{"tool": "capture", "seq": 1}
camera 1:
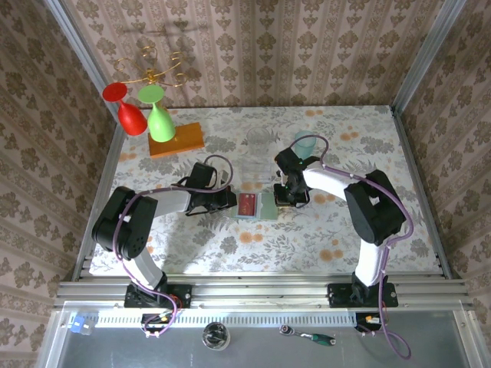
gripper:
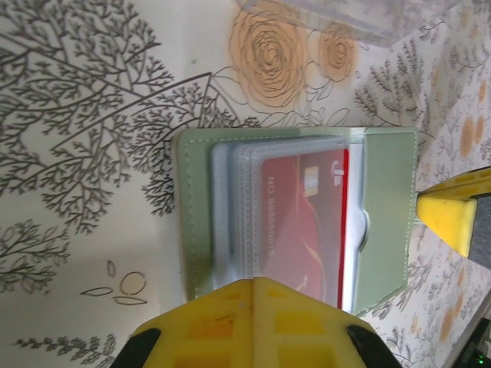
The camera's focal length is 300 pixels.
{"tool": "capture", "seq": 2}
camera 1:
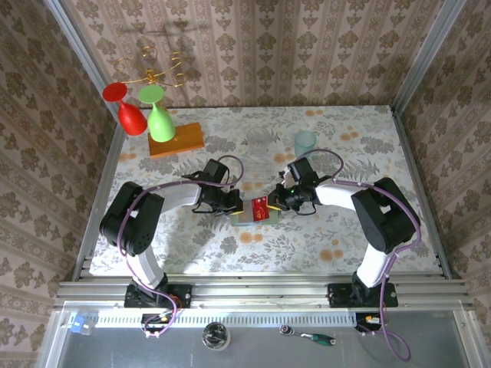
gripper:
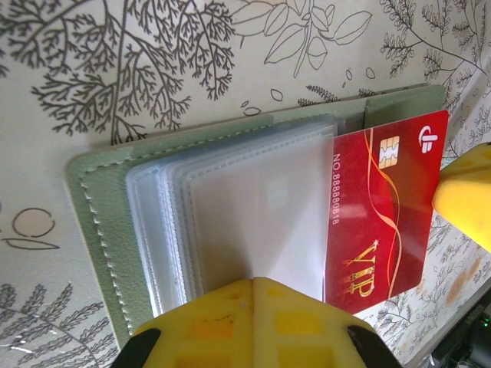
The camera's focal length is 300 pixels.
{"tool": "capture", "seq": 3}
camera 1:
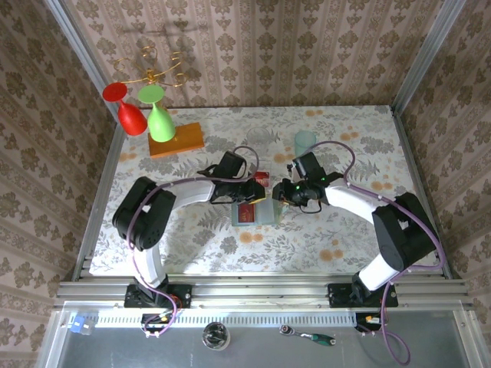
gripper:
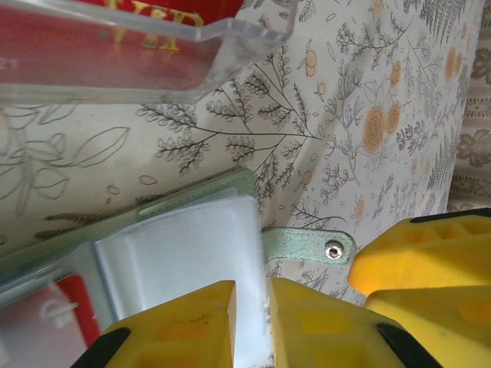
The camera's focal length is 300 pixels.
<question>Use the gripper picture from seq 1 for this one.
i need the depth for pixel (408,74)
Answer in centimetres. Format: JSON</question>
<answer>{"estimate_cm": 18.3}</answer>
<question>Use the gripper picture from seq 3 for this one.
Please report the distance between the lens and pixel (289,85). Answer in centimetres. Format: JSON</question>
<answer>{"estimate_cm": 15.9}</answer>
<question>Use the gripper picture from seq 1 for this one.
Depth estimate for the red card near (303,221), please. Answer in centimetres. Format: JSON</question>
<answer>{"estimate_cm": 10.1}</answer>
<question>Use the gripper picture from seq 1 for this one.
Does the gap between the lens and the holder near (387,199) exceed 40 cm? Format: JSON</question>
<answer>{"estimate": false}</answer>
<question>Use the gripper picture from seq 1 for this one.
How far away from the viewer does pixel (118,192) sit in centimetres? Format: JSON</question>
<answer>{"estimate_cm": 8.1}</answer>
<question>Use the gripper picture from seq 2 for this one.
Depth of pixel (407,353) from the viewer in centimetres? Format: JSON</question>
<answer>{"estimate_cm": 27.7}</answer>
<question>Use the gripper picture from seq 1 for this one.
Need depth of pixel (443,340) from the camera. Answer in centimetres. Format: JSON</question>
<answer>{"estimate_cm": 32.8}</answer>
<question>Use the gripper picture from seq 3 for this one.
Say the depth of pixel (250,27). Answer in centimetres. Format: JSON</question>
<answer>{"estimate_cm": 7.3}</answer>
